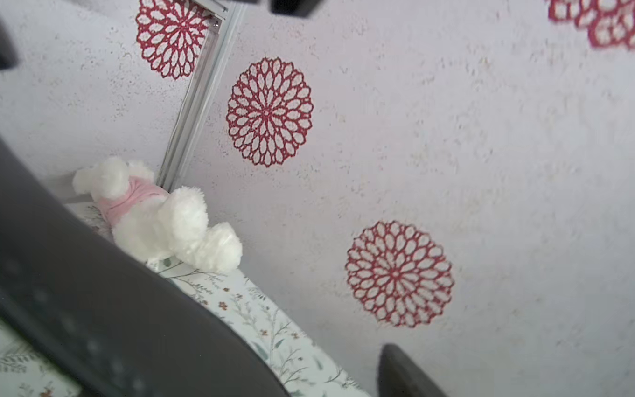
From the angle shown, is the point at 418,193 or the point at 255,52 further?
the point at 255,52

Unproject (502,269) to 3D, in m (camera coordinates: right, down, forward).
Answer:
(0.259, 0.094, 0.509)

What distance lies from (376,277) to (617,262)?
0.296m

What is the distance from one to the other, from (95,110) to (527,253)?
70.1cm

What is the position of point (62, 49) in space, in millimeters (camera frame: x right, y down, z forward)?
(-374, -206, 396)

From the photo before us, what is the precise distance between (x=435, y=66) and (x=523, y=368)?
1.420 feet

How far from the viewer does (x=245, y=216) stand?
25.64 inches

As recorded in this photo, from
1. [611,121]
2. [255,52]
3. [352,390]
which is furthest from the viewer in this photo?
[255,52]

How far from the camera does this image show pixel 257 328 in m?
0.505

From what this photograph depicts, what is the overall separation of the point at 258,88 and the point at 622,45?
0.501 m

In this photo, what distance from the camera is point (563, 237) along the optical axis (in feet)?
1.572

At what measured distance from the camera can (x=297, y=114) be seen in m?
0.576

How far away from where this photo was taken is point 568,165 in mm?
464

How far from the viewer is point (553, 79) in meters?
0.454

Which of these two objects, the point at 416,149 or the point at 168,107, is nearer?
the point at 416,149

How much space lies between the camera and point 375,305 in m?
0.577

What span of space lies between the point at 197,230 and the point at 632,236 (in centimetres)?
54.1

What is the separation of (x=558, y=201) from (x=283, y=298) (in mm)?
456

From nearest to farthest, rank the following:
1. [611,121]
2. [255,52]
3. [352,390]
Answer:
[611,121]
[352,390]
[255,52]

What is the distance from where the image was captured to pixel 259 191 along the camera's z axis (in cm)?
63.0

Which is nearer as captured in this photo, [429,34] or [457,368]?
[429,34]

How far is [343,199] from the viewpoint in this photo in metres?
0.570

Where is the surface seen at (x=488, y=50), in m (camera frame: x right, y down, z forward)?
(0.230, -0.193, 0.469)
